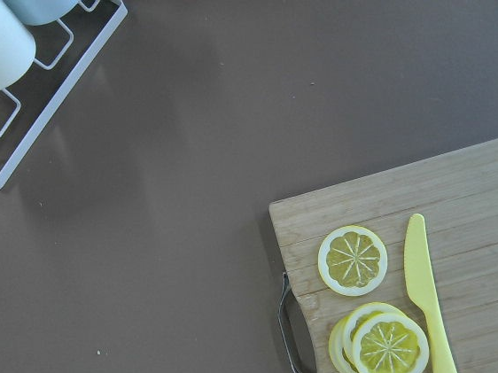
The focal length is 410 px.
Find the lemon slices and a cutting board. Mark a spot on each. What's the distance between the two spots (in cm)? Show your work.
Lemon slices: at (354, 259), depth ≈ 34.6 cm
Cutting board: at (478, 190), depth ≈ 35.0 cm
Offset in the image plane ≈ 12.3 cm
Depth offset = 35.0 - 34.6 = 0.4 cm
Total distance = √(offset in the image plane² + depth offset²) = √(12.3² + 0.4²) = 12.3 cm
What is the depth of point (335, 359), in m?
0.33
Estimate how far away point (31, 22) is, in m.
0.34
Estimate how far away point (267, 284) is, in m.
0.37
